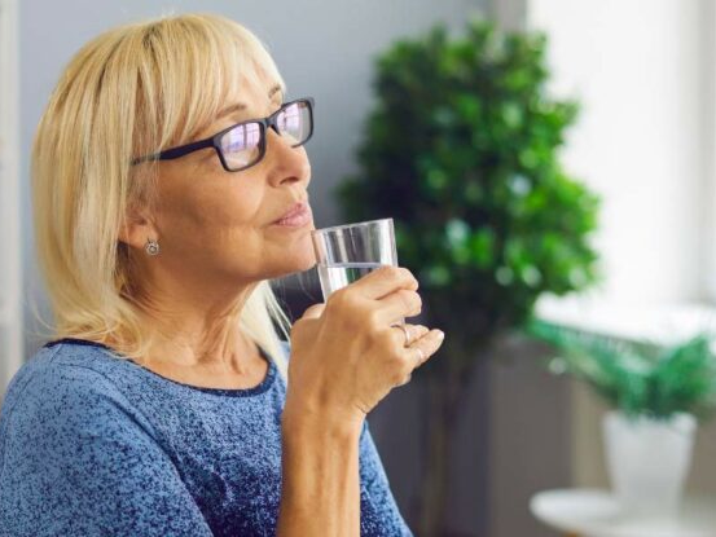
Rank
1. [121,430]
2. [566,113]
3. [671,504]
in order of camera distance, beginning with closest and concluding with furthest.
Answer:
[121,430] < [671,504] < [566,113]

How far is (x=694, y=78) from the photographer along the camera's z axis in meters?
4.03

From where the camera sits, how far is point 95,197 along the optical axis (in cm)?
138

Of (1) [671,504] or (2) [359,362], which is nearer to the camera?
(2) [359,362]

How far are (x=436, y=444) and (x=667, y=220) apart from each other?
0.80 m

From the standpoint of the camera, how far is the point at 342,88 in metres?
3.91

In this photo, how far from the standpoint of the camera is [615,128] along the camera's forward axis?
3992 mm

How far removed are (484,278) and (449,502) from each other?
96cm

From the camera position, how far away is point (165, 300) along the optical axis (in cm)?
147

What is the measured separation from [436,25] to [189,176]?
2399 mm

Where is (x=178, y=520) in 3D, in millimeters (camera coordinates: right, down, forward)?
(-139, 195, 1255)

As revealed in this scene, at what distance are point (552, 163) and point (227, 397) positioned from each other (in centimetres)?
226

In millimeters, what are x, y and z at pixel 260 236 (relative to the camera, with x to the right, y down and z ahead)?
(-85, -28, 1416)

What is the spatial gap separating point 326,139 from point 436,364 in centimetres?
65

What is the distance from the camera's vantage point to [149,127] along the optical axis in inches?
54.8

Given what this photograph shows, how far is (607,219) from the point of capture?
3.99m

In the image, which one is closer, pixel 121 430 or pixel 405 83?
pixel 121 430

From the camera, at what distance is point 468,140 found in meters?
3.62

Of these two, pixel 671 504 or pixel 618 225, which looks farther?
pixel 618 225

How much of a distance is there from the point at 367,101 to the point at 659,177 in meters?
0.75

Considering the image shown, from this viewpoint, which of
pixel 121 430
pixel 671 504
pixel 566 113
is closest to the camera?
pixel 121 430

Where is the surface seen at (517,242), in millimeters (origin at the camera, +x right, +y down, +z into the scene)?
(349, -57, 3554)

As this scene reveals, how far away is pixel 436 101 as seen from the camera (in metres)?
3.64
